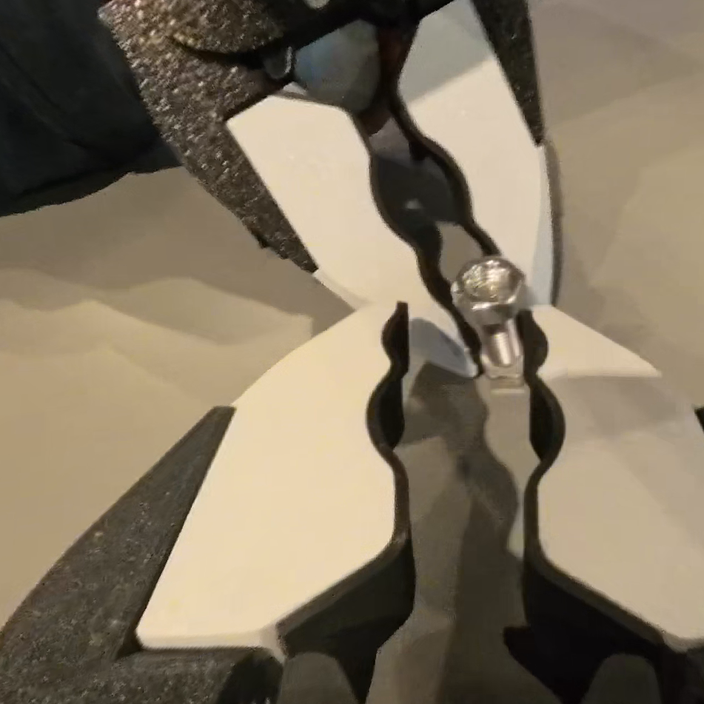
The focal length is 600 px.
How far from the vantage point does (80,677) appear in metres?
0.065

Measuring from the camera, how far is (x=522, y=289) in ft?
0.465

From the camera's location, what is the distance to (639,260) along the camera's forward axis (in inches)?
7.11

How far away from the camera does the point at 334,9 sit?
0.143 metres

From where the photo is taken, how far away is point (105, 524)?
81 mm

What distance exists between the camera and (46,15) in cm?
21.8

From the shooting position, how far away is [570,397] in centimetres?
9.0
